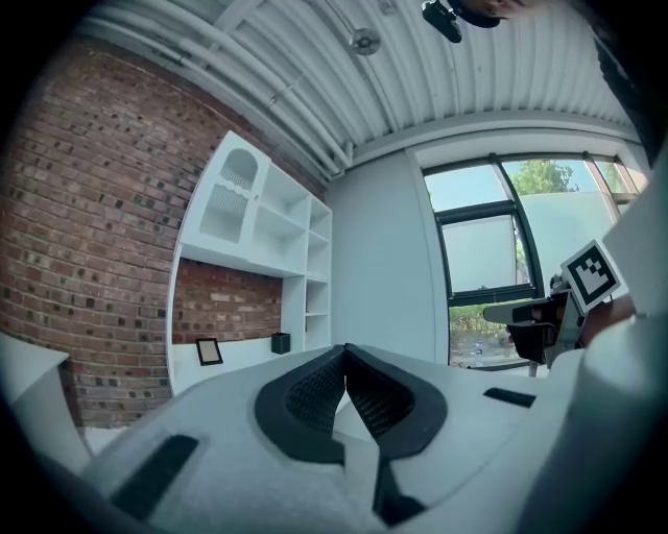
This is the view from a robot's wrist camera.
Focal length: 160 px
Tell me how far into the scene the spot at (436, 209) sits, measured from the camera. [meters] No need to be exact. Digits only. 1.46
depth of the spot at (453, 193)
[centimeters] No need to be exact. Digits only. 139
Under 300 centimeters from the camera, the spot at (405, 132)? yes
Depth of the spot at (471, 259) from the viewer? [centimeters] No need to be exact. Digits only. 125
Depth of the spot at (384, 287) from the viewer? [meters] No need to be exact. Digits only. 1.29
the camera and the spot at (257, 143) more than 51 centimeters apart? yes
